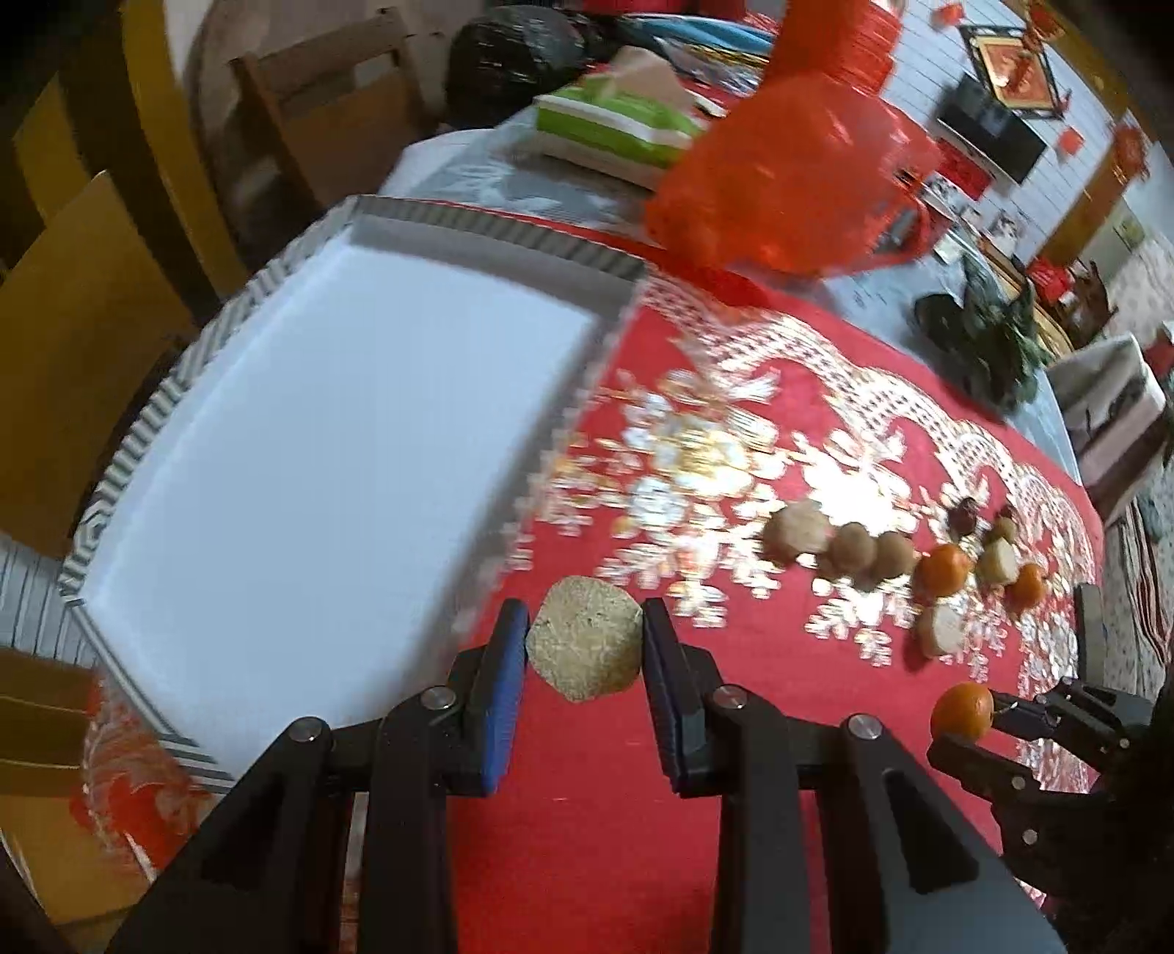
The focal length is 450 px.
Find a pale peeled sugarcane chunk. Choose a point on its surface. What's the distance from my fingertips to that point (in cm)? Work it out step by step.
Where the fingertips would meet: at (582, 610), depth ≈ 13.1 cm
Pale peeled sugarcane chunk: at (585, 637), depth ≈ 11.0 cm
Forward = object depth − fingertip depth = 11.0 − 13.1 = -2.1 cm
Right of the fingertips ≈ 0.1 cm
Down from the fingertips ≈ 0.2 cm
Distance = √(forward² + right² + down²) = √((-2.1)² + 0.1² + 0.2²) = 2.1 cm
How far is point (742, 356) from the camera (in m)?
0.257
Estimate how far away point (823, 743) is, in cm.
6.6
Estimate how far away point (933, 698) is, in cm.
18.1
